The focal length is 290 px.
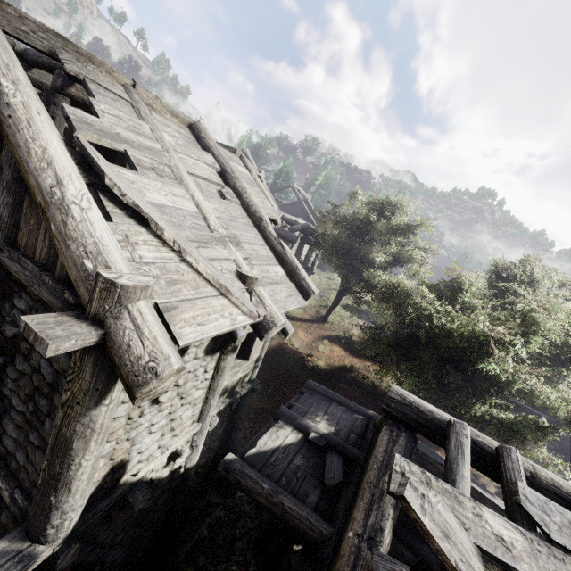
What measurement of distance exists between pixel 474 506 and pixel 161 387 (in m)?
3.33

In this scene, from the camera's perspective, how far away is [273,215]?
369 inches

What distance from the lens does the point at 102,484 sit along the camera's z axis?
155 inches

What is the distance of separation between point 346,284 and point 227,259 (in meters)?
12.6

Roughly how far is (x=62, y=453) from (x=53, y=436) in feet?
0.71

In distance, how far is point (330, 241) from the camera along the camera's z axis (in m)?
17.7

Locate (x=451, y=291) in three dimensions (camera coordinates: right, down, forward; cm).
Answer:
(639, 22, 1102)

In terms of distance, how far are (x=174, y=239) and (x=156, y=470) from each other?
415 centimetres

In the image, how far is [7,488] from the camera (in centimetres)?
386

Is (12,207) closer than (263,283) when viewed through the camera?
Yes

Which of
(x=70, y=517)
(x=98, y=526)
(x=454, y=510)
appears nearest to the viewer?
(x=454, y=510)

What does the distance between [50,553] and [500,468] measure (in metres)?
5.42

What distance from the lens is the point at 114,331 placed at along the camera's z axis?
286 cm

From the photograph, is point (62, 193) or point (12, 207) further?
point (12, 207)

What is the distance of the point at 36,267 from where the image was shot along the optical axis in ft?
11.7

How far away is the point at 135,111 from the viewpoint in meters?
6.12

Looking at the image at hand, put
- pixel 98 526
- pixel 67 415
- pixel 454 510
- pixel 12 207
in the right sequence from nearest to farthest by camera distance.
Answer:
pixel 454 510 < pixel 67 415 < pixel 12 207 < pixel 98 526

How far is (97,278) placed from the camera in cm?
293

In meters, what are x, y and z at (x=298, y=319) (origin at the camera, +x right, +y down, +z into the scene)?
(0.92, 2.44, 20.30)

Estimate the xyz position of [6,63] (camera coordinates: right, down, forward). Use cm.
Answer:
(-377, -300, 386)

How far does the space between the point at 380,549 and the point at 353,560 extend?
0.32 meters

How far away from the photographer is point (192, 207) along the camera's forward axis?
5539 mm

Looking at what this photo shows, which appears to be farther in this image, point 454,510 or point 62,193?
point 62,193
